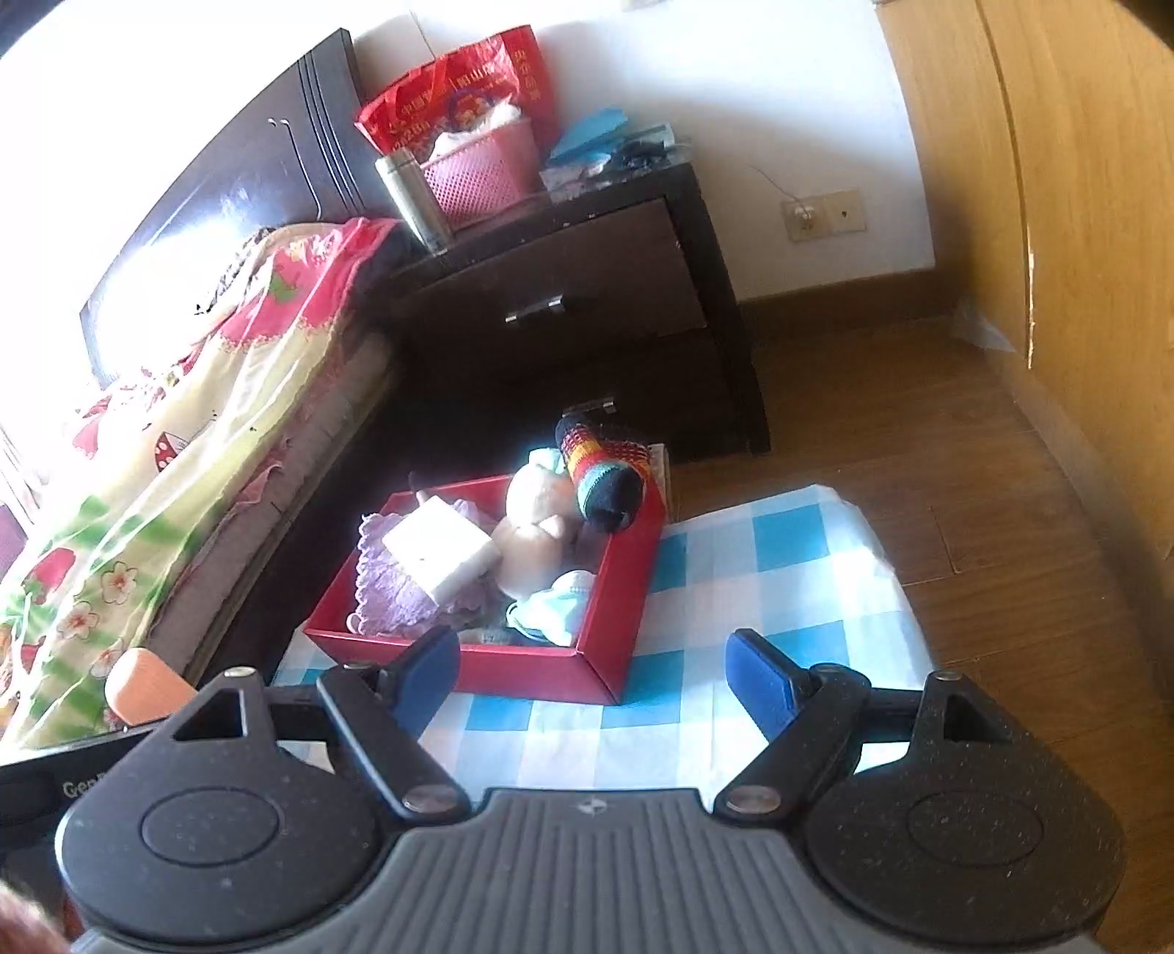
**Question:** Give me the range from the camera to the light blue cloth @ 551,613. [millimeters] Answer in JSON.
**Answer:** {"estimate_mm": 352}

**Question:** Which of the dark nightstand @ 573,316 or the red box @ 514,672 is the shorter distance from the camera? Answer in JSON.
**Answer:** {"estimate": "red box"}

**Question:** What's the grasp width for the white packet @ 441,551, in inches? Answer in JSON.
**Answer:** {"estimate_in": 2.4}

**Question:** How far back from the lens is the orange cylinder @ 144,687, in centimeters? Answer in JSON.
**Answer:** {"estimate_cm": 27.7}

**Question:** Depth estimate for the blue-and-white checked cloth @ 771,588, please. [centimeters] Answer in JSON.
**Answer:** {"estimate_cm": 38.0}

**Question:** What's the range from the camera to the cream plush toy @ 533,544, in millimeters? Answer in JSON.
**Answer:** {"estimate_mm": 389}

